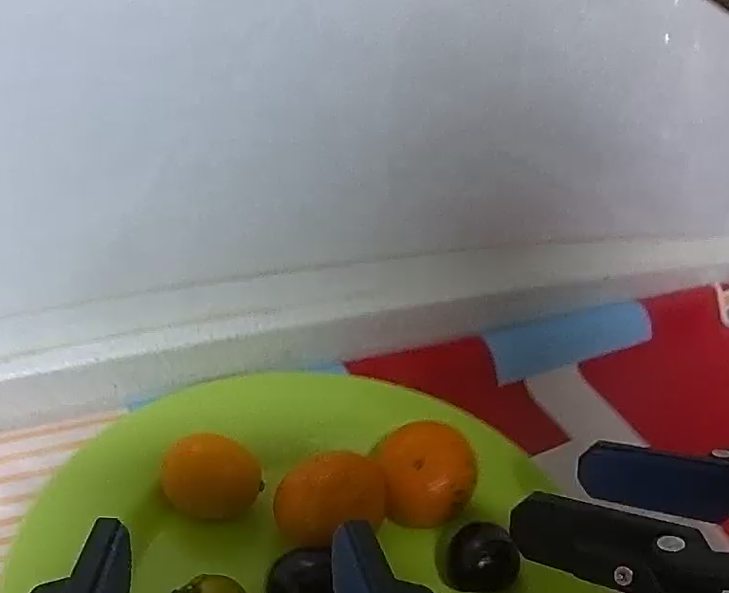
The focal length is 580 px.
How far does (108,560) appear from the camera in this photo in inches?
3.67

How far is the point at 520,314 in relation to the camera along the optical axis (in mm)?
335

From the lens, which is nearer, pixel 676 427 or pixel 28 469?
pixel 28 469

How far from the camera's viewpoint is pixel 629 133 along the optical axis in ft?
1.089

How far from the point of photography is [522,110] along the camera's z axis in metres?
0.281

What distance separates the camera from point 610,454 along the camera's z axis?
16.7 cm

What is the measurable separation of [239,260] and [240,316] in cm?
2.6

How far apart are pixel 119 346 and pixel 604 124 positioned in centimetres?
29.1

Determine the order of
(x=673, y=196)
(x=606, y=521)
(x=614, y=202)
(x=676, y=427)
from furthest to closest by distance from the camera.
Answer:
(x=673, y=196)
(x=614, y=202)
(x=676, y=427)
(x=606, y=521)

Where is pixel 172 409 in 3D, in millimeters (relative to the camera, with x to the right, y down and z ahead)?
(-79, 46, 228)

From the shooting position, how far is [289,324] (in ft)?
0.853

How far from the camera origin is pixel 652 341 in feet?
1.230

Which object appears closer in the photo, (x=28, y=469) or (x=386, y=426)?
(x=28, y=469)

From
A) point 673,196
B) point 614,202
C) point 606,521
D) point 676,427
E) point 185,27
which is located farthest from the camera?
point 673,196

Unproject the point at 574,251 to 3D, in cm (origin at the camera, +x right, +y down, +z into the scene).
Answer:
(13.5, -3.1, 35.7)

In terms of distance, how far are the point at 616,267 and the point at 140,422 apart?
1.037ft

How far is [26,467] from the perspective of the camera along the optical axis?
0.648 ft

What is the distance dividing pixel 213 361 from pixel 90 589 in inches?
6.58

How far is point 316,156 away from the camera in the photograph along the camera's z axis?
0.239 m

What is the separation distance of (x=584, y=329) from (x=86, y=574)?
331 millimetres

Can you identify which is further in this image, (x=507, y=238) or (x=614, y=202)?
(x=614, y=202)

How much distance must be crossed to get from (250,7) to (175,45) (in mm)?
31

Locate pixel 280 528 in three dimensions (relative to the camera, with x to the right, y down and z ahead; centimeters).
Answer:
(-2.7, 8.0, 18.8)
